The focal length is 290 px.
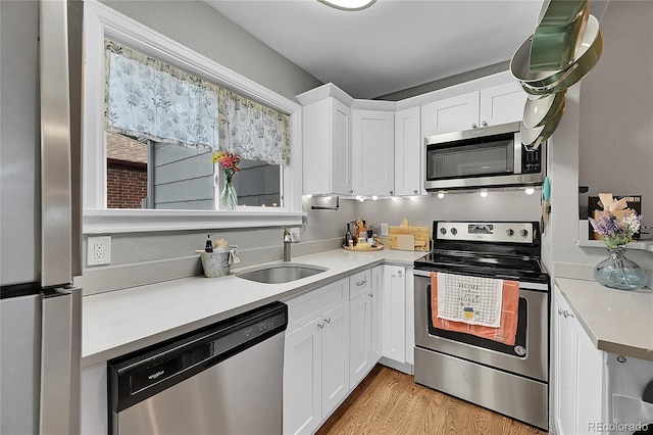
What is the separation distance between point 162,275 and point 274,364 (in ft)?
2.58

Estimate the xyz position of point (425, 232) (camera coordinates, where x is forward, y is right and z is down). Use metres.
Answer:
(2.79, 0.96, 0.14)

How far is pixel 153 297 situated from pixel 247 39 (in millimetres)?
1849

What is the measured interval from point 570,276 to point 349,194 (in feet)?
5.43

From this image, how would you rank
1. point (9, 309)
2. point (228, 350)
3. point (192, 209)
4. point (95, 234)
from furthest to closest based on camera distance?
point (192, 209), point (95, 234), point (228, 350), point (9, 309)

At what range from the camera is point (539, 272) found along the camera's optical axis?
5.94 ft

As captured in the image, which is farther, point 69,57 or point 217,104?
point 217,104

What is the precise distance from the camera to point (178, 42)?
5.47ft

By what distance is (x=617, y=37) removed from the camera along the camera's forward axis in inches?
66.4

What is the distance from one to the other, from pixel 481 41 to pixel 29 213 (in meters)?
2.79

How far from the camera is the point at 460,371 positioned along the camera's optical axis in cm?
198

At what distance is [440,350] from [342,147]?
5.83 ft

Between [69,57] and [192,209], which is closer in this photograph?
[69,57]

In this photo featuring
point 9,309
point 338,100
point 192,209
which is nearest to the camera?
point 9,309

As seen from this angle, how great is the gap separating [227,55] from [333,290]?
1697mm

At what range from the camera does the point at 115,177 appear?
1527 mm

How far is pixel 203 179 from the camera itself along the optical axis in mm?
1992

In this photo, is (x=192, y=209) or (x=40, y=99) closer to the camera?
(x=40, y=99)

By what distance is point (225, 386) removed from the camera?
109 cm

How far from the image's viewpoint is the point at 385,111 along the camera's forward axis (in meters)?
2.75

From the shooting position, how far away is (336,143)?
2.48m

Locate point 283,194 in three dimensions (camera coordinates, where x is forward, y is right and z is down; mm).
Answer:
(2518, -377, -199)

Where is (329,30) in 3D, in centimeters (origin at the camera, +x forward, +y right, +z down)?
(209, 2, -135)
